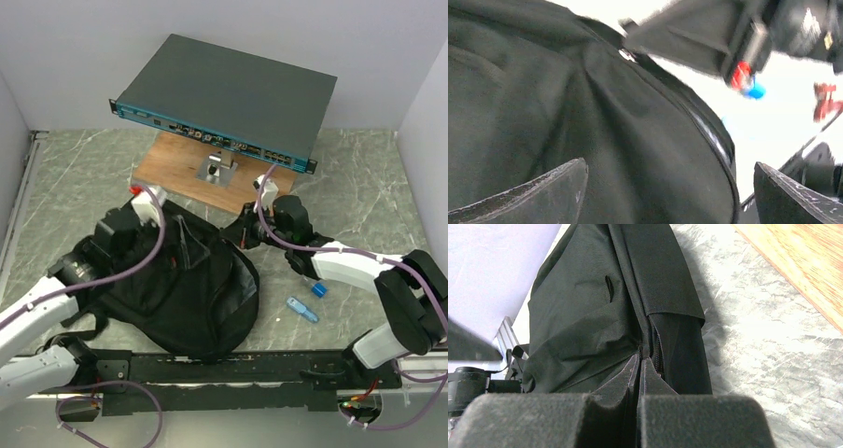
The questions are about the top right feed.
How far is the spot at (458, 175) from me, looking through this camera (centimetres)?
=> Approximately 20.6 centimetres.
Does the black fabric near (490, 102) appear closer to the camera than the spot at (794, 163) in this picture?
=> Yes
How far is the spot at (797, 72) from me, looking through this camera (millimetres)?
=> I'd estimate 543 millimetres.
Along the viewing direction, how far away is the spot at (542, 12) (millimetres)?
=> The spot at (542, 12) sits about 242 millimetres away.
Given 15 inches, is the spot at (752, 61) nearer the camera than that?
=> Yes
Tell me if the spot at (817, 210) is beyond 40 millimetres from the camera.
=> Yes
